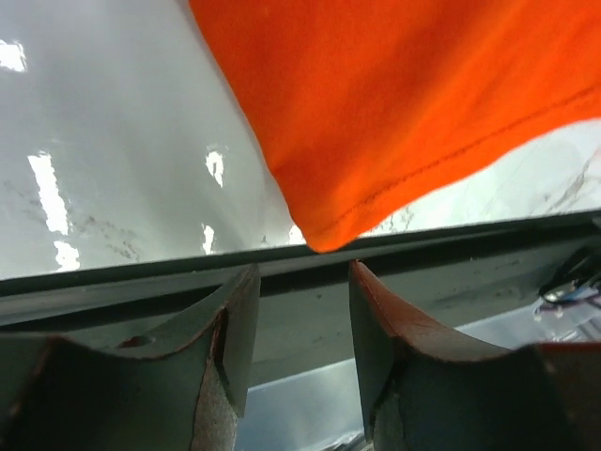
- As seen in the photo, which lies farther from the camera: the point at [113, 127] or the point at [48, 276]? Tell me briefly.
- Probably the point at [48, 276].
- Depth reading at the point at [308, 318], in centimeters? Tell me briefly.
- Somewhere near 21.5 cm.
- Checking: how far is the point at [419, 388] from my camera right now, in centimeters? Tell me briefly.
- Estimated at 5.6 cm.
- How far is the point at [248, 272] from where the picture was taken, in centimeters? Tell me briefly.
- The point at [248, 272] sits about 13.1 cm away.
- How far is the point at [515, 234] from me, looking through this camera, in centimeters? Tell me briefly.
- Looks like 25.3 cm.
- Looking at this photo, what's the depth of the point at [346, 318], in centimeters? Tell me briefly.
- I'd say 23.8 cm.
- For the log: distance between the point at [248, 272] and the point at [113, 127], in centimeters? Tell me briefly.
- 6.3 cm or so.
